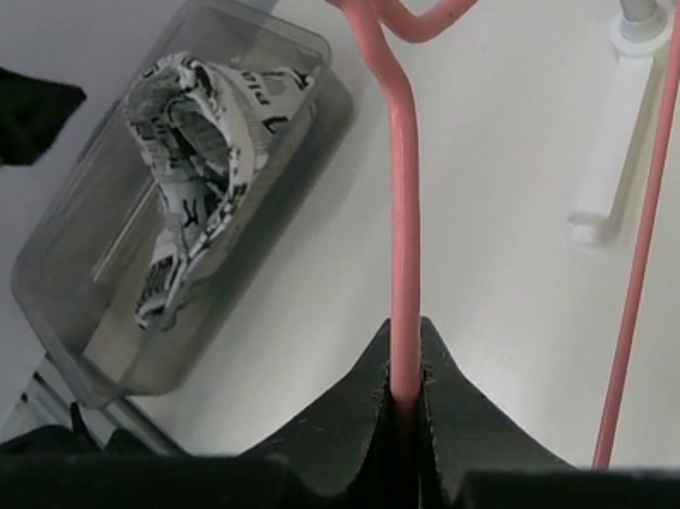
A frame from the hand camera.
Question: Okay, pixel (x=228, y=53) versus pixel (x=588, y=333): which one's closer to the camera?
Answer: That's pixel (x=588, y=333).

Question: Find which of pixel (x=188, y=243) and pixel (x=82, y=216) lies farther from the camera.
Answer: Pixel (x=82, y=216), by depth.

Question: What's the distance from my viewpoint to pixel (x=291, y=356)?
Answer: I'd estimate 64.4 centimeters.

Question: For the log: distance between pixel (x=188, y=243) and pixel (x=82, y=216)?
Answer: They're about 24.0 centimeters apart.

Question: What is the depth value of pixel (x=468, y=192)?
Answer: I'd say 58.3 centimeters.

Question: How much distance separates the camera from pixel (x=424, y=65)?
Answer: Approximately 67.0 centimeters.

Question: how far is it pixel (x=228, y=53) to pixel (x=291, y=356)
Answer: Estimated: 41.1 centimeters.

